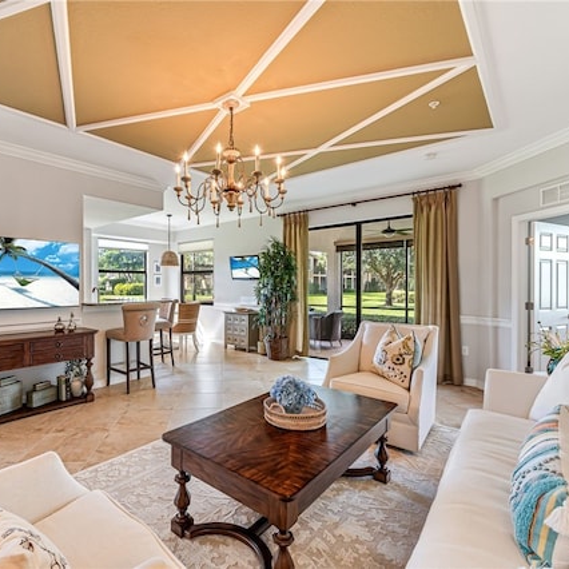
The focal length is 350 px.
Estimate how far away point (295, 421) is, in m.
1.838
